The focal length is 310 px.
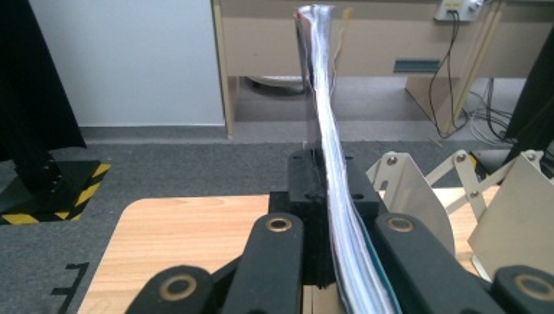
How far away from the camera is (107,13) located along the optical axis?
48.94 inches

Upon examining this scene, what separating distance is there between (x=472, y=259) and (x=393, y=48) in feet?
4.022

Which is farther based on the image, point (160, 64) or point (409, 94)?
point (409, 94)

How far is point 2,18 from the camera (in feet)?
3.502

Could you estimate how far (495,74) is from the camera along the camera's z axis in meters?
1.488

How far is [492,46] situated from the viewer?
4.592ft

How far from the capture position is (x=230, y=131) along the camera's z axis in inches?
63.21

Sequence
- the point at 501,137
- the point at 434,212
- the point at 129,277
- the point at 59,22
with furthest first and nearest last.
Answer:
the point at 501,137 → the point at 59,22 → the point at 129,277 → the point at 434,212

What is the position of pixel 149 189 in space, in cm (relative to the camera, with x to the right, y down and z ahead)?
(-53.7, 13.7, 133.6)

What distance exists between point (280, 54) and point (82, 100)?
0.945 m

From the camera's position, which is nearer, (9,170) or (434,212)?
(434,212)

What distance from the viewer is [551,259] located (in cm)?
25.1

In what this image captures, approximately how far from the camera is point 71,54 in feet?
4.397

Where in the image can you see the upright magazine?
(325, 149)

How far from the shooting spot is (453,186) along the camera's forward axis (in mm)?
1378

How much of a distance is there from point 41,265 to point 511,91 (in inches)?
91.17

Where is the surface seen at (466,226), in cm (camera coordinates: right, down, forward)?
(25.1, 9.3, 40.2)

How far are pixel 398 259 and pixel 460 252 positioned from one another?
1.259 ft
